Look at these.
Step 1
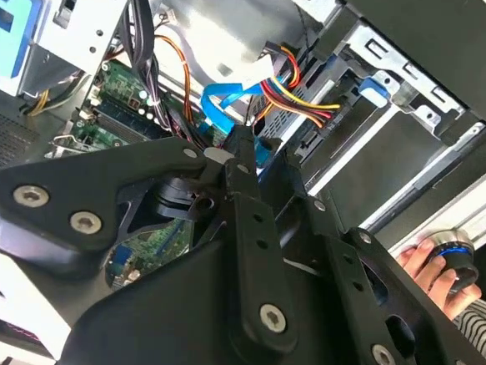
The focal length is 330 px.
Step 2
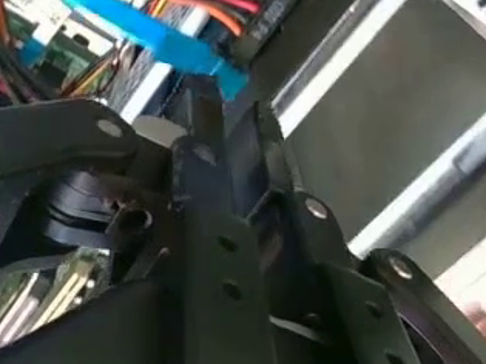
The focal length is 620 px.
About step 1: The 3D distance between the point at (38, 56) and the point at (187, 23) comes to 0.161 m.
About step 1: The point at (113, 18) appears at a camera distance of 0.162 m.
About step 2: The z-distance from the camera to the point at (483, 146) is 0.174 m.
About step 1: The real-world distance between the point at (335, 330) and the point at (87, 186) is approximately 0.065 m.
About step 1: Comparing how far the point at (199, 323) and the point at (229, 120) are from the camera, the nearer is the point at (199, 323).
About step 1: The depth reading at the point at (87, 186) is 0.075 m.
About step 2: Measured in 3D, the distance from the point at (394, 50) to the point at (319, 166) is 0.060 m.
